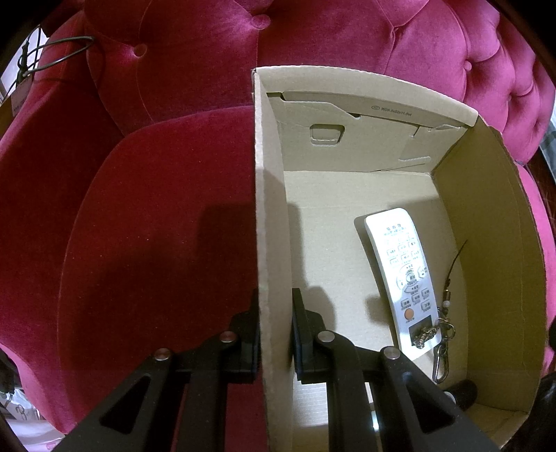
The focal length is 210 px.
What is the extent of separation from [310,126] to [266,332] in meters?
0.159

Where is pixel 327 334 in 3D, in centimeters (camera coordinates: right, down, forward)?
(2.1, 3.8, 7.8)

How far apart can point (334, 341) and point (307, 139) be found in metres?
0.161

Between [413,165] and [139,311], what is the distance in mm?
330

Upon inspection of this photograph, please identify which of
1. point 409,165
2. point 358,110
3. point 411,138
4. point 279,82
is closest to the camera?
point 279,82

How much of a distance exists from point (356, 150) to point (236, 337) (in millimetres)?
189

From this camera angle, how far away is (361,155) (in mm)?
191

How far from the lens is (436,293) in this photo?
0.165 metres

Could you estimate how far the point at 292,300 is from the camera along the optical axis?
3.87 inches

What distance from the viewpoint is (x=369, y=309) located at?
166 mm

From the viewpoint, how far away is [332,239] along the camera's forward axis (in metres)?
0.188

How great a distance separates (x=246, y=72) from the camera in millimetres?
233

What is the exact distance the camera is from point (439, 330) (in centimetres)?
13.9

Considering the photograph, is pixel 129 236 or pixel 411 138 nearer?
pixel 411 138

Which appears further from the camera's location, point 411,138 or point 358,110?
point 411,138

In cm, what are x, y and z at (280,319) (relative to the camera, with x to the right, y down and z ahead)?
(0.2, 2.9, 7.4)

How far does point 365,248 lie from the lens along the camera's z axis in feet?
0.605
